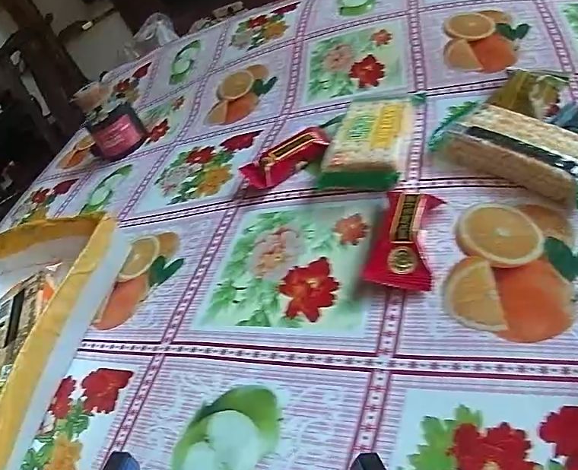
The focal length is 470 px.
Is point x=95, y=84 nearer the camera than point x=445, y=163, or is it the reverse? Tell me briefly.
point x=445, y=163

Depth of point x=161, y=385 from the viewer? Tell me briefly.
Roughly 224 mm.

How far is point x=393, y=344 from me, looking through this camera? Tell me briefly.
Close to 197 mm.

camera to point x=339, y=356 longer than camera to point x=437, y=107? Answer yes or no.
no

